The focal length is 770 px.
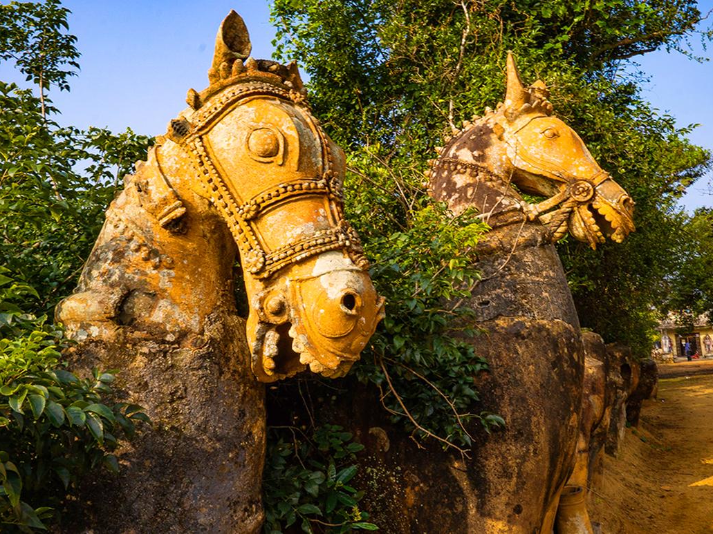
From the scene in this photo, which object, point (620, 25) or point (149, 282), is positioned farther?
point (620, 25)

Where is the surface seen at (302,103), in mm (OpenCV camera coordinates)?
(-176, -533, 2526)

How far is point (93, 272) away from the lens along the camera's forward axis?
248 centimetres

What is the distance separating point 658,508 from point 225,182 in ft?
31.0

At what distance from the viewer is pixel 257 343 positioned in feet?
7.34

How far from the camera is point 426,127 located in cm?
1024

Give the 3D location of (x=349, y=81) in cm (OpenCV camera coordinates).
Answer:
(-10, -271, 1128)

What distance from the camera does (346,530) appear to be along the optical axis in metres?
2.69

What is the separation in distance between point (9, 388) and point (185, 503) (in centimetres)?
68

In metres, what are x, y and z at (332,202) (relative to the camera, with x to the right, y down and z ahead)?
(-0.07, -0.20, 2.33)

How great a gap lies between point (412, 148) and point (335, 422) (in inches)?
267

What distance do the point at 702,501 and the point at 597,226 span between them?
25.2 ft

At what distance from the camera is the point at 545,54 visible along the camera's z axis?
450 inches

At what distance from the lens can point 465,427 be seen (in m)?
3.27

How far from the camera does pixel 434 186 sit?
4312mm

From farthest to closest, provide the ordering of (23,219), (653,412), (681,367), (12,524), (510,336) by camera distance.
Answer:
(681,367)
(653,412)
(510,336)
(23,219)
(12,524)

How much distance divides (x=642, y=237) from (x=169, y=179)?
10401 mm

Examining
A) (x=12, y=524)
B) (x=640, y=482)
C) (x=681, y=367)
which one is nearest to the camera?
(x=12, y=524)

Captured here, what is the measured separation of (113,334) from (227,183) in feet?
1.93

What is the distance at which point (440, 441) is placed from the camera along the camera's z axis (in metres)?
3.20

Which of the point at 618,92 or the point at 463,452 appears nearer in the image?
the point at 463,452

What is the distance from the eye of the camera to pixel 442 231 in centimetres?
355

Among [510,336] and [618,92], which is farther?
[618,92]
